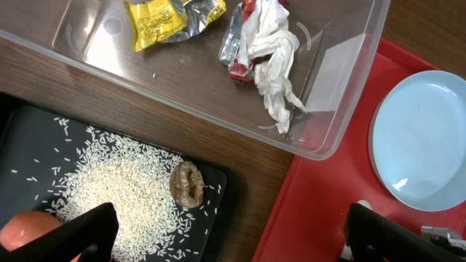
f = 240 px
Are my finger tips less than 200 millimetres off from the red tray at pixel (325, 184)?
no
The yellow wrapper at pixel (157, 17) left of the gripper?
yes
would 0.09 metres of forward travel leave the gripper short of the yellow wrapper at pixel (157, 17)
yes
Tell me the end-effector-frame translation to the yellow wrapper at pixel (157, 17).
left 80 millimetres / up 72 millimetres / forward 208 millimetres
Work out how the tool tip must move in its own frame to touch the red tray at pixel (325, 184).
right 121 millimetres / down 125 millimetres / forward 175 millimetres
